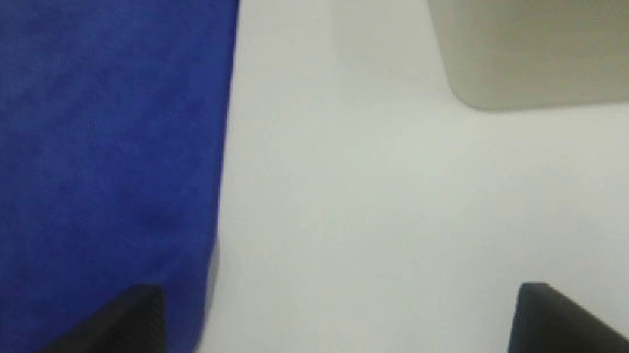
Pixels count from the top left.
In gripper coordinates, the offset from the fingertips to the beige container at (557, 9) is 13.9 centimeters right, 3.9 centimeters up and 26.2 centimeters forward.
